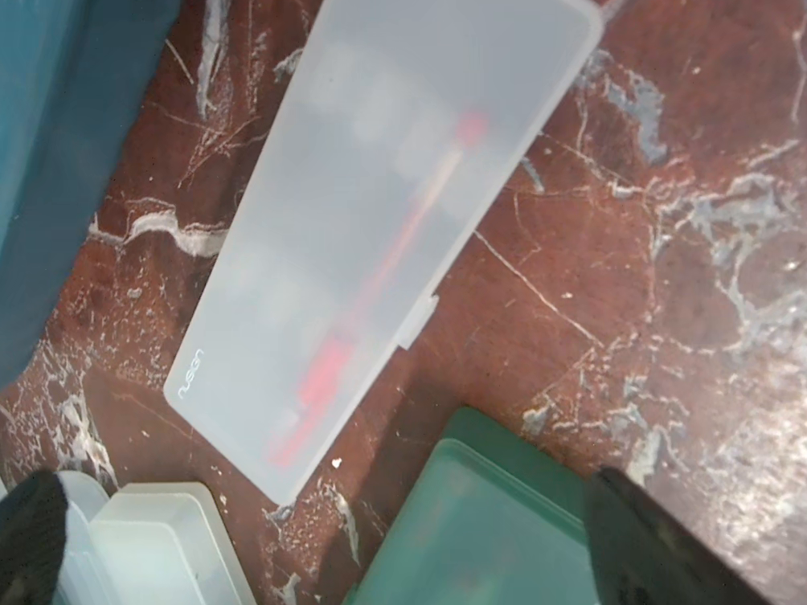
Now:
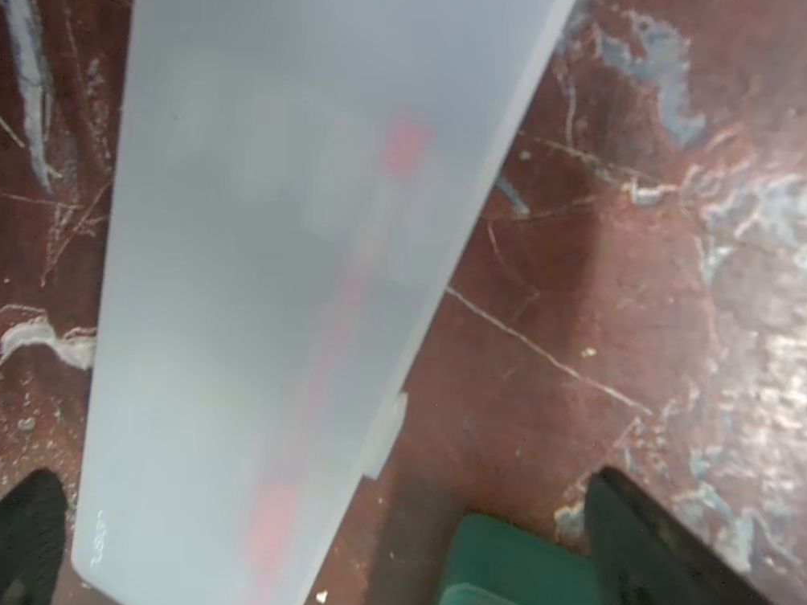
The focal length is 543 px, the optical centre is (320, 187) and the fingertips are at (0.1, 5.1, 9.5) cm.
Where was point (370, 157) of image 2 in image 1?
[442, 133]
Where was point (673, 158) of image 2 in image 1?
[643, 170]
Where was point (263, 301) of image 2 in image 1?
[346, 221]
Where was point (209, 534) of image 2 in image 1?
[270, 385]
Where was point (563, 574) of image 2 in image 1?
[526, 457]
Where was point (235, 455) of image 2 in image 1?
[302, 330]
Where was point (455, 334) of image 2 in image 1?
[476, 268]
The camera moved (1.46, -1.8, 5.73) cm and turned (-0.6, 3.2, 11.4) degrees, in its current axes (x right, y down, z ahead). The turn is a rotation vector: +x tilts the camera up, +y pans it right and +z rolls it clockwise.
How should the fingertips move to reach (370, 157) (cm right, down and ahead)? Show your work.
Match in image 1: (442, 133)
Lens distortion: small
With the camera's turn undone = (442, 133) rotated by (0.6, -3.2, -11.4) degrees = (397, 108)
Parallax in y = 108 - 157 = -49 px
Pixels from centre = 108 - 187 = -79 px
Depth = (focal length · move down - pixels from centre · move ahead) / parallax = (543 · (-1.8) - (-79) · 5.73) / (-49) = (-977.4 - (-452.67)) / (-49) = -524.73 / (-49) = 10.7 cm
Right of the camera = (x - centre x) · depth / focal length = (370 - 320) · 10.7 / 543 = 1.0 cm
Down from the camera = (y - centre y) · depth / focal length = (157 - 187) · 10.7 / 543 = -0.6 cm
From the fingertips = (right, down, depth) - fingertips = (1.0, -0.6, 10.7) - (0.1, 5.1, 9.5) = (0.9, -5.7, 1.2) cm
Is that point where the fingertips would close? no
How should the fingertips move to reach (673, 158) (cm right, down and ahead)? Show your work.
Match in image 1: (643, 170)
Lens distortion: small
With the camera's turn undone = (643, 170) rotated by (0.6, -3.2, -11.4) degrees = (594, 106)
Parallax in x = 594 - 673 = -79 px
Pixels from centre = 594 - 320 = 274 px
Depth = (focal length · move right - pixels from centre · move ahead) / parallax = (543 · 1.46 - 274 · 5.73) / (-79) = (792.78 - 1570.02) / (-79) = -777.24 / (-79) = 9.8 cm
Right of the camera = (x - centre x) · depth / focal length = (673 - 320) · 9.8 / 543 = 6.4 cm
Down from the camera = (y - centre y) · depth / focal length = (158 - 187) · 9.8 / 543 = -0.5 cm
From the fingertips = (right, down, depth) - fingertips = (6.4, -0.5, 9.8) - (0.1, 5.1, 9.5) = (6.3, -5.6, 0.3) cm
Is that point where the fingertips would close? no
